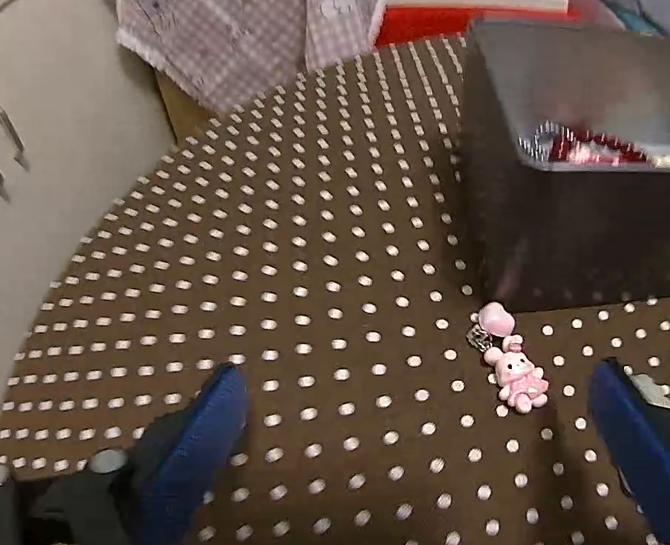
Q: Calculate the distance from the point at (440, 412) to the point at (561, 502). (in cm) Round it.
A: About 5 centimetres
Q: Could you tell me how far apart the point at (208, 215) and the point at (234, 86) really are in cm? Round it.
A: About 84 centimetres
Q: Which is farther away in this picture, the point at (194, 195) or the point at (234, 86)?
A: The point at (234, 86)
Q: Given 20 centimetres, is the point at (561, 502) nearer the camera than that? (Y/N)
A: Y
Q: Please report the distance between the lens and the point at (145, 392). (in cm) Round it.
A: About 15 centimetres
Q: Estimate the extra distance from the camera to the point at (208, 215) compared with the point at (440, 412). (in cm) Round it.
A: About 6 centimetres
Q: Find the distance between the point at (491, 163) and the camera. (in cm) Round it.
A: About 13 centimetres
